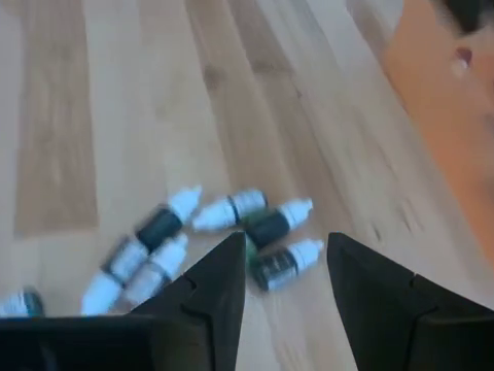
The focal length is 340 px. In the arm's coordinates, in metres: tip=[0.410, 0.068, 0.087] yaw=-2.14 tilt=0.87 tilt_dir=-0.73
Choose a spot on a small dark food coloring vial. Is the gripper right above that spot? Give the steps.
Small dark food coloring vial: pixel (280, 266)
Where the gripper would land: (241, 300)
Gap right in the picture: about 0.020 m
Gap up in the picture: about 0.017 m
Picture right, in the arm's axes = (cos(yaw), sin(yaw)) = (cos(-2.14), sin(-2.14)) = (-0.539, -0.842)
Picture up, in the arm's axes = (-sin(yaw), cos(yaw)) = (0.842, -0.539)
Move = gap right * picture right + gap up * picture up = 0.020 * (-0.539, -0.842) + 0.017 * (0.842, -0.539) = (0.004, -0.026) m
Target = tip + move = (0.410, 0.068) + (0.004, -0.026) = (0.414, 0.042) m
Distance to move = sqrt(0.004^2 + (-0.026)^2) = 0.026 m
Lined up (within 0.02 m)? 0.026 >= 0.02, so no
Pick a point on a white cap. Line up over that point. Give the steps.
White cap: pixel (296, 209)
Where the gripper would land: (241, 300)
Gap right in the picture: about 0.033 m
Gap up in the picture: about 0.056 m
Picture right, in the arm's axes = (cos(yaw), sin(yaw)) = (cos(-2.14), sin(-2.14)) = (-0.539, -0.842)
Picture up, in the arm's axes = (-sin(yaw), cos(yaw)) = (0.842, -0.539)
Move = gap right * picture right + gap up * picture up = 0.033 * (-0.539, -0.842) + 0.056 * (0.842, -0.539) = (0.029, -0.058) m
Target = tip + move = (0.410, 0.068) + (0.029, -0.058) = (0.439, 0.010) m
Distance to move = sqrt(0.029^2 + (-0.058)^2) = 0.065 m
Lined up already (within 0.02 m)? 0.065 >= 0.02, so no
